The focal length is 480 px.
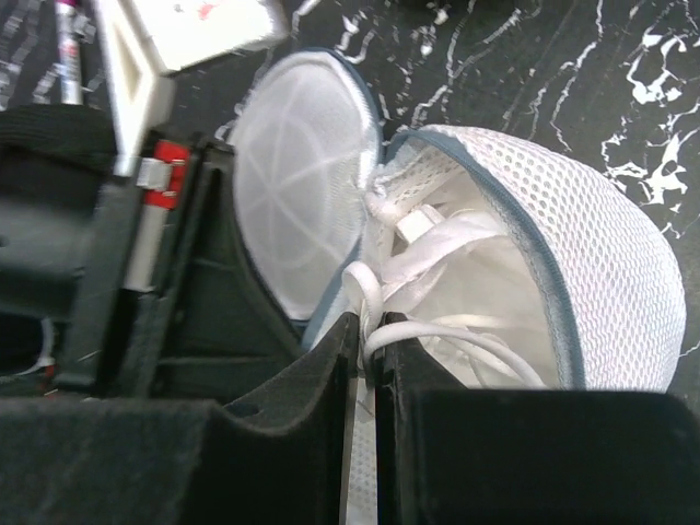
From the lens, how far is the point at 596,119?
0.862 feet

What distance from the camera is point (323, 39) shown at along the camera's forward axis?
32.9cm

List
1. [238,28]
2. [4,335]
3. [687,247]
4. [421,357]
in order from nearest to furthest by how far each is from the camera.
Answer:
1. [421,357]
2. [238,28]
3. [687,247]
4. [4,335]

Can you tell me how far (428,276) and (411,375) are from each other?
7.7 cm

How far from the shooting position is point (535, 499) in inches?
1.13

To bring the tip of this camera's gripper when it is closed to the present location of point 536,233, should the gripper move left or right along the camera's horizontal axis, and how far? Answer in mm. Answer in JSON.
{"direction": "right", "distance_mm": 51}

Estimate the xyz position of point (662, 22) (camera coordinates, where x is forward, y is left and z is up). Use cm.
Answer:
(25.0, -17.6, 13.6)

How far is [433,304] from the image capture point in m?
0.169

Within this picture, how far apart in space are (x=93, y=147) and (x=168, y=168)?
43 millimetres

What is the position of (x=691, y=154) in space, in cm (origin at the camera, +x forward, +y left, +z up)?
(24.4, -18.9, 6.0)

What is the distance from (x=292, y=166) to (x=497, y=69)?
139mm

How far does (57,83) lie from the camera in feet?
1.380

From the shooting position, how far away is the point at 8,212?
0.154 metres

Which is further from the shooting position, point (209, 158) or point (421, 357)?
point (209, 158)

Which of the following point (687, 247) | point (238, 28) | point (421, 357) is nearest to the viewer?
point (421, 357)

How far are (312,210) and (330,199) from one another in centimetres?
1.5

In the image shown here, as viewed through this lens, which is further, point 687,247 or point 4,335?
point 4,335

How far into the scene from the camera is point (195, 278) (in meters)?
0.173

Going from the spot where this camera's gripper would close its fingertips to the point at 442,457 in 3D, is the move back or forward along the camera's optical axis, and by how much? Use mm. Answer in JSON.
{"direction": "back", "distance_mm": 116}

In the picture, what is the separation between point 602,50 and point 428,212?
0.625 ft

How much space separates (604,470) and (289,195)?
0.876 feet

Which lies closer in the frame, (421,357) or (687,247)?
(421,357)

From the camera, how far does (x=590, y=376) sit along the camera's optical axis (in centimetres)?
14.7

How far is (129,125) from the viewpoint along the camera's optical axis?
0.488 ft

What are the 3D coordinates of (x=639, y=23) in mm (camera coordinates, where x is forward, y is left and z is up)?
(255, -165, 137)

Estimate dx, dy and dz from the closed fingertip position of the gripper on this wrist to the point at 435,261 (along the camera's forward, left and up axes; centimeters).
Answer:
(1.1, -2.3, 1.9)

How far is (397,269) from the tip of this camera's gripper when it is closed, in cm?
2.1
